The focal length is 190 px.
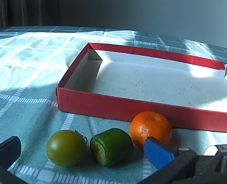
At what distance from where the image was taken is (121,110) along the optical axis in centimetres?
21.4

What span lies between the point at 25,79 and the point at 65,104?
112 mm

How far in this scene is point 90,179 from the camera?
14.8 centimetres

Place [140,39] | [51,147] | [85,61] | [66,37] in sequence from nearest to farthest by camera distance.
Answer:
1. [51,147]
2. [85,61]
3. [66,37]
4. [140,39]

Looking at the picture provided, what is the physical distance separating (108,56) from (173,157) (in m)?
0.300

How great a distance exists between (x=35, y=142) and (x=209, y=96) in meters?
0.280

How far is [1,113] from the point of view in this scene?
205mm

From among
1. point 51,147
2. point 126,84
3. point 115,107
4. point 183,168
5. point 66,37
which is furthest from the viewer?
point 66,37

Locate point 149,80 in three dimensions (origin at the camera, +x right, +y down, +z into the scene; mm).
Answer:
(62, -20, 319)

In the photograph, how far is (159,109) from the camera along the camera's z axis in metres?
0.207

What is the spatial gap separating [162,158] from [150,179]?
45 millimetres

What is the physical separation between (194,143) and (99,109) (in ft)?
0.399

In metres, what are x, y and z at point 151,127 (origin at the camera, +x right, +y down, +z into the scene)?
(0.038, 0.034, 0.176)

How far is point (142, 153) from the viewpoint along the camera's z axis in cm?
18.4

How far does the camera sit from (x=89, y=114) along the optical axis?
0.224 metres

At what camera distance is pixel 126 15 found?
3.745ft

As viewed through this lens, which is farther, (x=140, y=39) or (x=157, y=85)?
(x=140, y=39)

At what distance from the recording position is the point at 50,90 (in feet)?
0.857

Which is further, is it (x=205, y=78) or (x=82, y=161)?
(x=205, y=78)

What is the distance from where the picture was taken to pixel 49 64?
0.338 metres

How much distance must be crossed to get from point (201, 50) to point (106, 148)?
53.0cm

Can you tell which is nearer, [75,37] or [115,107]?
[115,107]

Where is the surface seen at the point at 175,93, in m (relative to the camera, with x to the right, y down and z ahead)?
(0.100, 0.003, 0.291)
